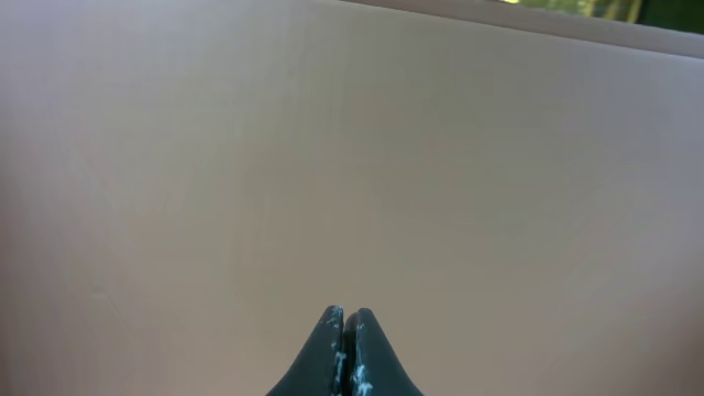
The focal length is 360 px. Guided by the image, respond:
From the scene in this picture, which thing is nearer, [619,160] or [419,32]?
[419,32]

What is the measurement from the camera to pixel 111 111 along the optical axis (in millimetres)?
505

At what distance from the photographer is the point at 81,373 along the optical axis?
26.03 inches

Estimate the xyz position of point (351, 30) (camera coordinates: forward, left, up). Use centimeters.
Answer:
(47.9, 0.3, 22.8)

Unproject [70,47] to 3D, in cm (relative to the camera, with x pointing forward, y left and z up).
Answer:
(47.7, 38.2, 20.5)

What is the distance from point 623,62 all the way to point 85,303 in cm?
95.4

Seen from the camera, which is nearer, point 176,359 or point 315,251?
point 315,251

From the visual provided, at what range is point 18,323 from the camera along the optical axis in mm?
624

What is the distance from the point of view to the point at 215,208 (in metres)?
0.561

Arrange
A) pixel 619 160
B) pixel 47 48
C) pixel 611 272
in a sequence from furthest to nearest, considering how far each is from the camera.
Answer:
pixel 611 272 > pixel 619 160 > pixel 47 48

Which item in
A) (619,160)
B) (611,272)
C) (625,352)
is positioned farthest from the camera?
(625,352)

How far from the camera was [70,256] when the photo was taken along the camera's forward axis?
59.0 centimetres

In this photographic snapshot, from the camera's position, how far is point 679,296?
0.627 metres

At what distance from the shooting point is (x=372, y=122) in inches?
20.72

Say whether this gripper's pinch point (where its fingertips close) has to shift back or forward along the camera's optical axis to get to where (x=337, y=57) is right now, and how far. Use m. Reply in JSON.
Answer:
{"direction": "forward", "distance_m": 0.395}

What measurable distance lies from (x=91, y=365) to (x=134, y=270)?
9.00 inches

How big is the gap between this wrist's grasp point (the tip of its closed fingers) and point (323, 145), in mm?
453

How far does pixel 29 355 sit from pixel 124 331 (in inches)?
7.27

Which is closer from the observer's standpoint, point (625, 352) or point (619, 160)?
point (619, 160)

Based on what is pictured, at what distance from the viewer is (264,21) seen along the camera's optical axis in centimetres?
46.9

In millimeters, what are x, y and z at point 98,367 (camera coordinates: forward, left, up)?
(658, 475, -314)

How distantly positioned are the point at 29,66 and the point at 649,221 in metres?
0.967

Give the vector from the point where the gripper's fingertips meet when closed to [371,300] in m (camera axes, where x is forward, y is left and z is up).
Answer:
(0.526, -0.032, -0.143)

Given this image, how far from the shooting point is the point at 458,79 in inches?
20.51

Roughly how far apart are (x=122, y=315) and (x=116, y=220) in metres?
0.181

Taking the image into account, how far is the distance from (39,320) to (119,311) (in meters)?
0.143

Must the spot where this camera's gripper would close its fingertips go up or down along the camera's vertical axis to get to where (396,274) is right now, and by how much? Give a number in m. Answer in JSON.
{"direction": "down", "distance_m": 0.094}
